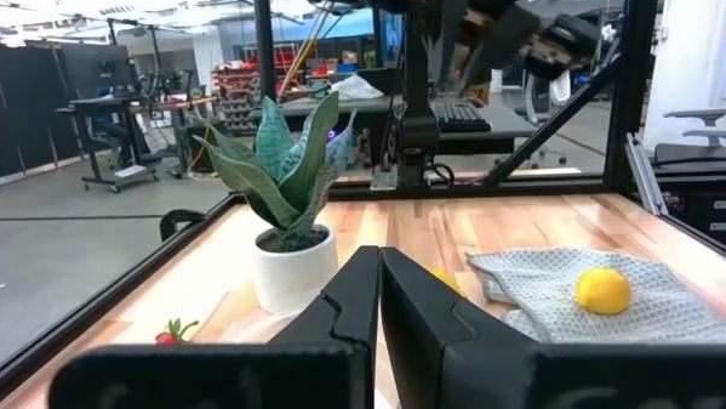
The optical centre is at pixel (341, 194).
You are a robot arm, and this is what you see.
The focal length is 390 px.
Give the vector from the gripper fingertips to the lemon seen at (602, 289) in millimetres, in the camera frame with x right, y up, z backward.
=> (228, -67, -244)
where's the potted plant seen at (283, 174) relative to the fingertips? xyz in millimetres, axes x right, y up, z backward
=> (-70, 41, -296)
